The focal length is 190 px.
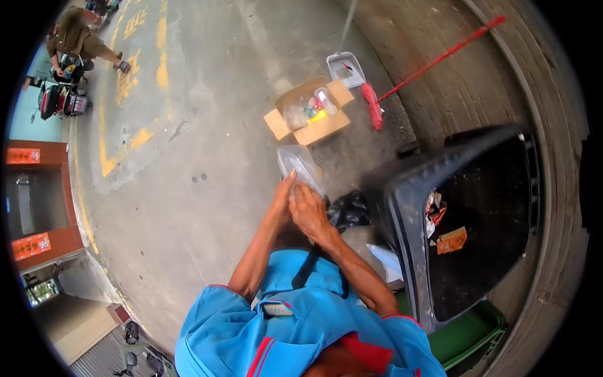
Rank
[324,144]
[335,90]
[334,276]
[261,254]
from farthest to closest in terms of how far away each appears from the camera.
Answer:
[324,144]
[335,90]
[334,276]
[261,254]

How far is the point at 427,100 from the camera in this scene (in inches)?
36.69

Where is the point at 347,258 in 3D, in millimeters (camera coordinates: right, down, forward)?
(104, 163, 396)

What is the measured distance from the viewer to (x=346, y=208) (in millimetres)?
1215

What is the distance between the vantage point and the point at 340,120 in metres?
1.062

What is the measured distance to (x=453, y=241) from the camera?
0.751 m

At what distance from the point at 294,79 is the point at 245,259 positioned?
4.157 ft

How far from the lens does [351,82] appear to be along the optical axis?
1.183 meters

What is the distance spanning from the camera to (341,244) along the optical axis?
41.7cm

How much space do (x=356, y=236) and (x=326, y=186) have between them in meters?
0.417

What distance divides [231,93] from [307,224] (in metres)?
1.272

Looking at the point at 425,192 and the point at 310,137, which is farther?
the point at 310,137

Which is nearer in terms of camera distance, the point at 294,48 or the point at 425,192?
the point at 425,192

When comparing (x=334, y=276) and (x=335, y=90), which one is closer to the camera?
(x=334, y=276)

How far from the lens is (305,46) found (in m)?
1.275

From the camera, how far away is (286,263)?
1.744ft

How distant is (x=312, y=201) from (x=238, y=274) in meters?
0.246

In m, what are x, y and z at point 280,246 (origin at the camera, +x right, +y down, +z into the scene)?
(-0.066, 0.203, 0.608)

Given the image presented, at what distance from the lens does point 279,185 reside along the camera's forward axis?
18.15 inches

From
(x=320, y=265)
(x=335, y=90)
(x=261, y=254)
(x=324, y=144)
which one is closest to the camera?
(x=261, y=254)

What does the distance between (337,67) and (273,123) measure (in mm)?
693

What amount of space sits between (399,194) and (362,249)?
109.0 cm

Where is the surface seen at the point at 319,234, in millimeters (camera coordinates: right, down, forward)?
(43, 112, 426)
